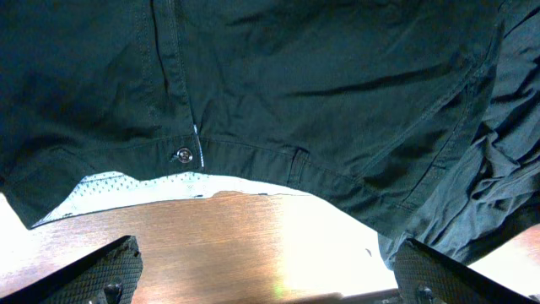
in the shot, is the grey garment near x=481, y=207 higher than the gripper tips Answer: yes
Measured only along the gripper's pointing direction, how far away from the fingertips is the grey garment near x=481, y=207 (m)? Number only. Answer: 0.216
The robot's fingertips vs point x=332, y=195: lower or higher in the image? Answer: lower
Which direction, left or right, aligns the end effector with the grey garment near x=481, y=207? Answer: right
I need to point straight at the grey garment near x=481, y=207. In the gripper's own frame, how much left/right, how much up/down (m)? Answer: right 0.272, down 0.138
